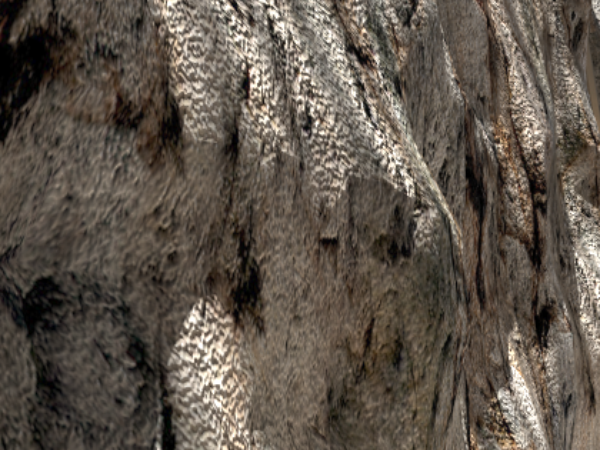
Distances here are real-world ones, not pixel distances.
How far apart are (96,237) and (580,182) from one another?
521 cm

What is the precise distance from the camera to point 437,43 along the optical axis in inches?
191

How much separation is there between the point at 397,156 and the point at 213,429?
132 centimetres

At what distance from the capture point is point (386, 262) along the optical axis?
357 cm

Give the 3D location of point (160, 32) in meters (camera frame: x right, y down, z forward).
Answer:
(-0.30, -0.42, 2.80)

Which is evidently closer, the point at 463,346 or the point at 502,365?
the point at 463,346

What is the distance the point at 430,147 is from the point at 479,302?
71 centimetres

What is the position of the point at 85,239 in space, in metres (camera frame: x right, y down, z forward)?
(-0.43, 0.03, 2.62)

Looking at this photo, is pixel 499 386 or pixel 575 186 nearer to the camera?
pixel 499 386

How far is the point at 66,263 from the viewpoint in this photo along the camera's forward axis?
2615mm

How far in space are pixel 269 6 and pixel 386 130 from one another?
0.57m

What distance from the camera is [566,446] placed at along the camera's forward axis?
603 cm

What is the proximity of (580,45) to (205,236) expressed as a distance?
17.9 ft

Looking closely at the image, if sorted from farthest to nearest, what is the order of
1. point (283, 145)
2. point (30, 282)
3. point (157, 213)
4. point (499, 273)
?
point (499, 273) > point (283, 145) > point (157, 213) > point (30, 282)

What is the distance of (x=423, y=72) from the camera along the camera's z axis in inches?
184

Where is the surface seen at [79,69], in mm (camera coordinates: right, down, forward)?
(-423, -302, 2500)

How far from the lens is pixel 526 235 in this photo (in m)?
5.87

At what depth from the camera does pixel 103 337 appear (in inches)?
102

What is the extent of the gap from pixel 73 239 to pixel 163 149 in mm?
286

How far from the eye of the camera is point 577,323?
6651 millimetres

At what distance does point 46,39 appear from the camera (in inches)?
94.5

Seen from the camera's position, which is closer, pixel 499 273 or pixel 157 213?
pixel 157 213

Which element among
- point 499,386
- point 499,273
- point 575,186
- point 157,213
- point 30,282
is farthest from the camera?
point 575,186
